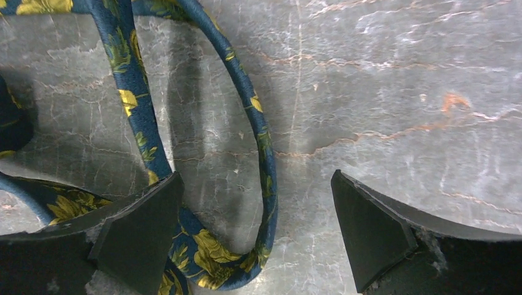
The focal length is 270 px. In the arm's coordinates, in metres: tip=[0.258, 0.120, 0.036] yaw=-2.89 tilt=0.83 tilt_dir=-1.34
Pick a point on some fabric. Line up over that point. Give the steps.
Fabric: pixel (202, 262)
Where the gripper would land: (256, 178)
Gap right in the image ≈ -0.031 m
Gap up in the image ≈ -0.050 m
Image right, in the arm's axes = (cos(yaw), sin(yaw)) = (cos(-2.89), sin(-2.89)) = (-0.969, -0.249)
Image up, in the arm's axes = (-sin(yaw), cos(yaw)) = (0.249, -0.969)
Move = gap right × image right + gap up × image up = -0.031 × (-0.969, -0.249) + (-0.050) × (0.249, -0.969) = (0.018, 0.056) m
New position = tip + move = (0.258, 0.120) + (0.018, 0.056) = (0.276, 0.176) m
Length of the move = √(0.018² + 0.056²) = 0.059 m
Lined up already (within 0.02 m)? 0.059 ≥ 0.02, so no
